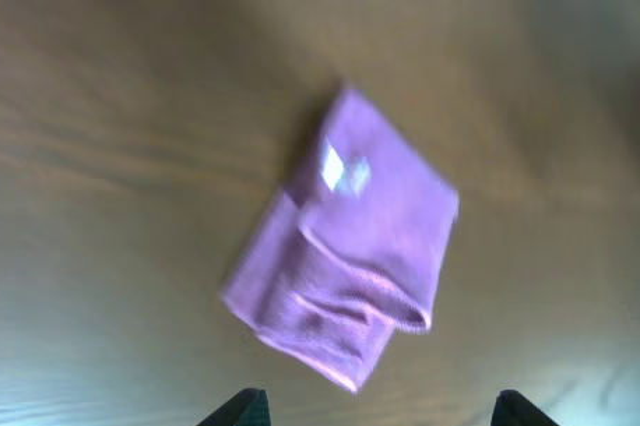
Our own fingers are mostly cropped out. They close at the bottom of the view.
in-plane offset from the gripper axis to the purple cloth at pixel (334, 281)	Left 2.6 centimetres / down 6.8 centimetres
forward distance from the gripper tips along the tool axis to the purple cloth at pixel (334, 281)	17.5 centimetres
